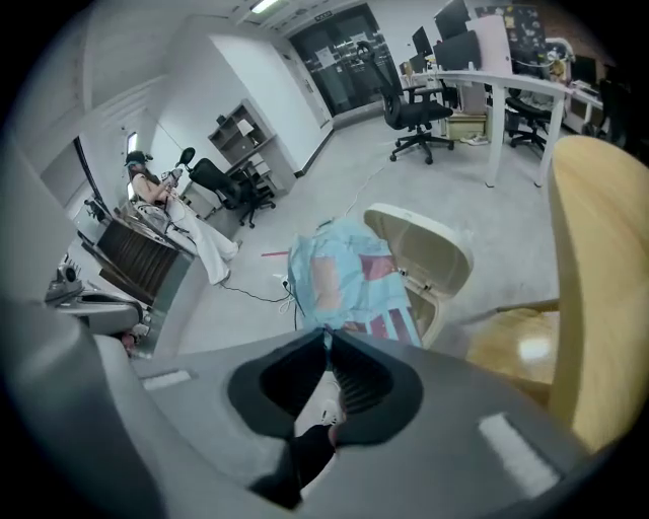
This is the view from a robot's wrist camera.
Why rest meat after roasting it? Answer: Resting lets the meat hold on to more of its juices when it's cut.
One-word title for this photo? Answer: Office
Straight-line distance, the bin at (426, 254) to the spot at (276, 195)? A rough figure will do. Don't use digits. Answer: Eight feet.
Depth estimate for the spot at (276, 195), please. A rough figure will do. Don't use digits. Answer: Seven feet.
Tell me the distance between the camera and the spot at (292, 175). A rough figure will do. Don't use digits. Answer: Seven feet.
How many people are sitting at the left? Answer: There is one person sitting at the left.
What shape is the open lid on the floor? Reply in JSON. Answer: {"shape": "rounded rectangle"}
